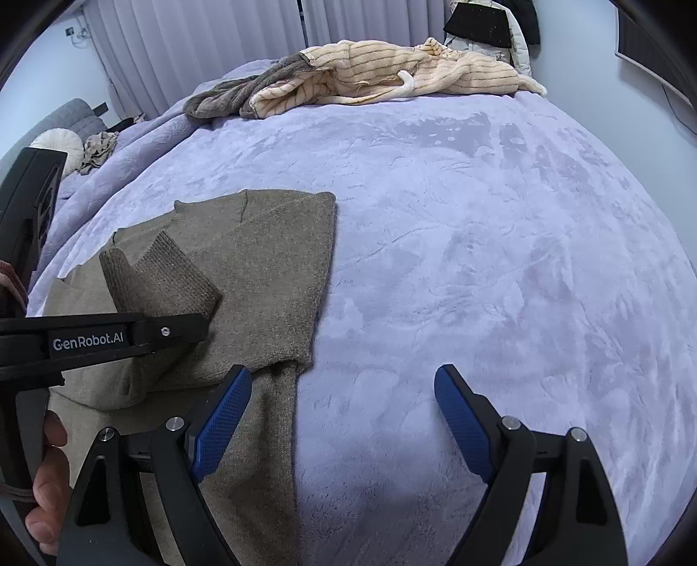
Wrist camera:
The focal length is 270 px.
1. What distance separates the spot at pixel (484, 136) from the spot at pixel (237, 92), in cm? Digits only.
47.2
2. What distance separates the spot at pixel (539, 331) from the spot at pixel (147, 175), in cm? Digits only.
62.0
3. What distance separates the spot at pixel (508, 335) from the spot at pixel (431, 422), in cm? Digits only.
7.2
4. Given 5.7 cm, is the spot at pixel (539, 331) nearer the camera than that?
no
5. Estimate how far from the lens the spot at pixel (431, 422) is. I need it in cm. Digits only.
12.3
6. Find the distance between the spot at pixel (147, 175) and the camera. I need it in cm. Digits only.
38.1
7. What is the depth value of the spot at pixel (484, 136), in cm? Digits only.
26.5
